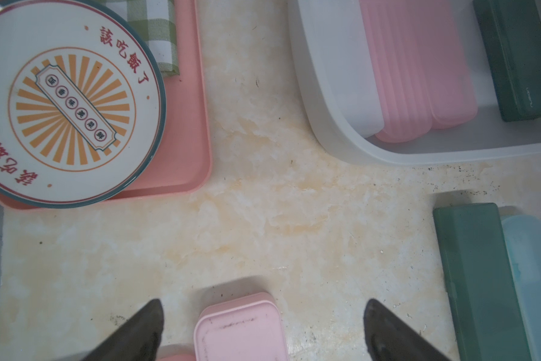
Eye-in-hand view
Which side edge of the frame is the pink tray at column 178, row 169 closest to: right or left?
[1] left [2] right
1
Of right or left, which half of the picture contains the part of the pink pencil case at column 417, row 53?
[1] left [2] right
2
